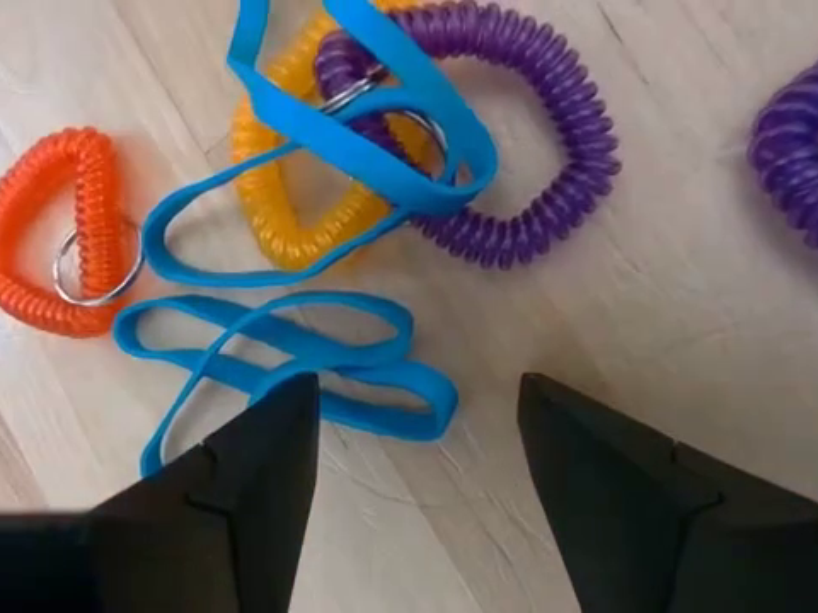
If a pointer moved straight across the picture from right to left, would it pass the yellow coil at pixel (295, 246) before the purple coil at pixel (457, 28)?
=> no
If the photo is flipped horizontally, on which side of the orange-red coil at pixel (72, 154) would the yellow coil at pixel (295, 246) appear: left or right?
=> left
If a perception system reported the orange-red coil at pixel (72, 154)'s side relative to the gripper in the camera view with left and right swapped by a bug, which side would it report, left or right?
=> right
